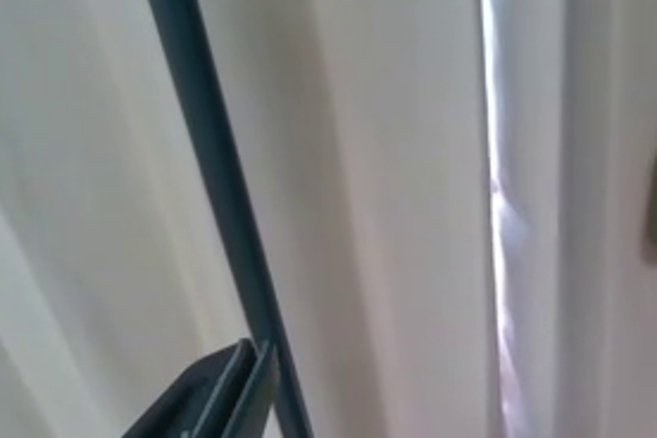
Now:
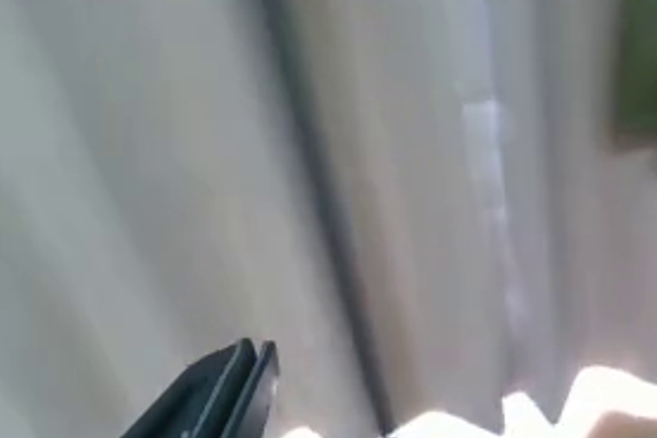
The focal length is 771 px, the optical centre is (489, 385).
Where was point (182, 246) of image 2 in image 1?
[125, 319]
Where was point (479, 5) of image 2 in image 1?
[497, 85]
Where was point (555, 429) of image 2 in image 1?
out of view
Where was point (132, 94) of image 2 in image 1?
[64, 148]
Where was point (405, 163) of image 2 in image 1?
[397, 252]
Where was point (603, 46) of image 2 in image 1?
[650, 143]
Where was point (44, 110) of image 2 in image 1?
out of view
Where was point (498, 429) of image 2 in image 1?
out of view
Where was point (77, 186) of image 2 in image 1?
out of view
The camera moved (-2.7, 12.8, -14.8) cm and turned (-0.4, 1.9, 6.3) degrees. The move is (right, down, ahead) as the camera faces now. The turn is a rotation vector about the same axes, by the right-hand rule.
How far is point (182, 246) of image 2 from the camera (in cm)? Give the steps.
In image 1: (125, 319)
Lens distortion: small
With the camera's turn undone = (125, 319) rotated by (0.4, -1.9, -6.3) degrees = (88, 355)
Shift in y = 355 − 246 = 109 px
Pixels from centre = 355 − 385 = -30 px
Depth = (focal length × move down − pixels from centre × move ahead) / shift = (771 × 12.8 − (-30) × (-14.8)) / 109 = (9868.8 − 444) / 109 = 9424.8 / 109 = 86.5 cm
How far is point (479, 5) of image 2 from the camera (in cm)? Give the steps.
In image 1: (497, 85)
Lens distortion: small
With the camera's turn undone = (497, 85) rotated by (0.4, -1.9, -6.3) degrees = (438, 81)
Shift in y = 81 − 5 = 76 px
Pixels from centre = 81 − 385 = -304 px
Depth = (focal length × move down − pixels from centre × move ahead) / shift = (771 × 12.8 − (-304) × (-14.8)) / 76 = (9868.8 − 4499.2) / 76 = 5369.6 / 76 = 70.7 cm
